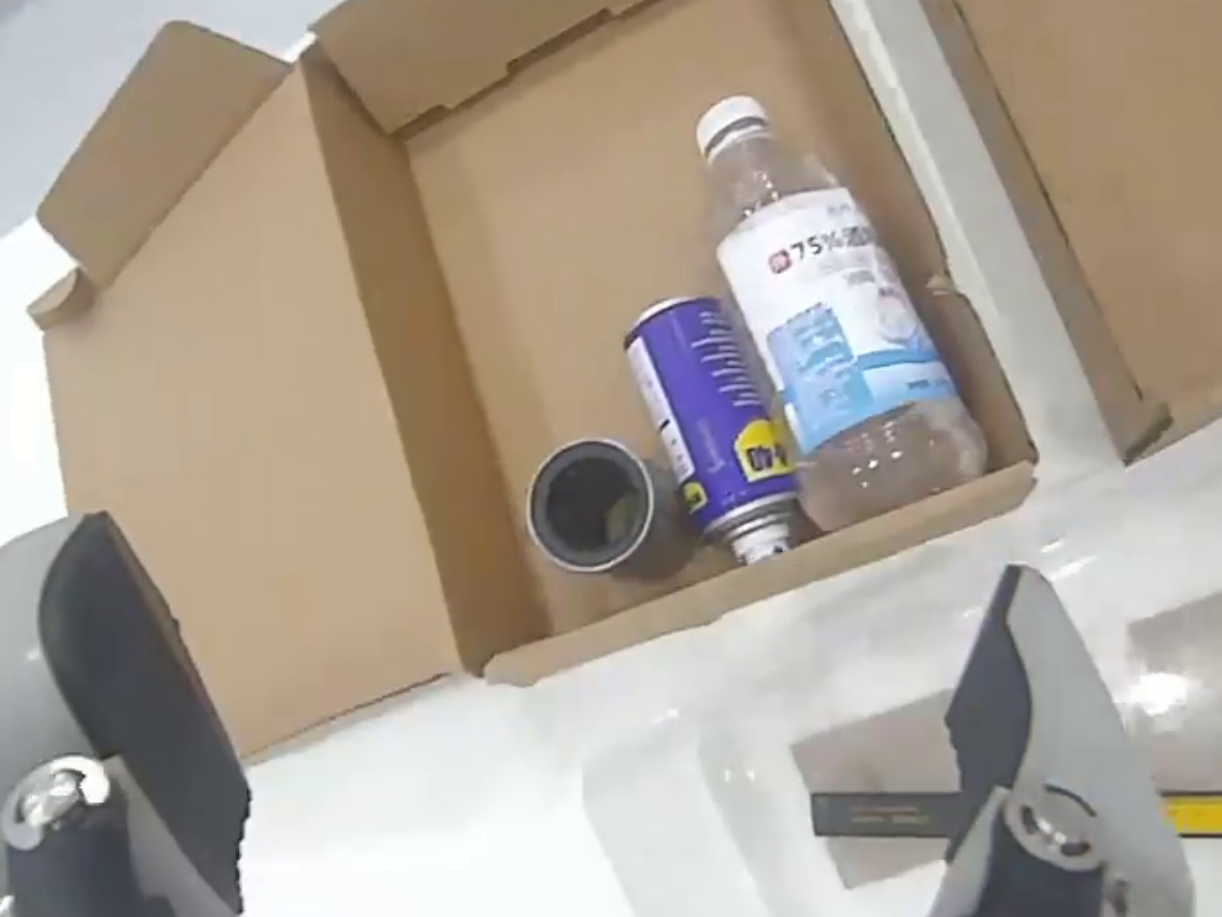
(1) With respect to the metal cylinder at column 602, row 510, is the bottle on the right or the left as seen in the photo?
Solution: right
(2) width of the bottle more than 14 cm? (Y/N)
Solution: N
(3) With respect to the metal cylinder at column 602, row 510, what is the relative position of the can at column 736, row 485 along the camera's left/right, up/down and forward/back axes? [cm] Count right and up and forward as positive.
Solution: [+5.0, +0.9, -1.4]
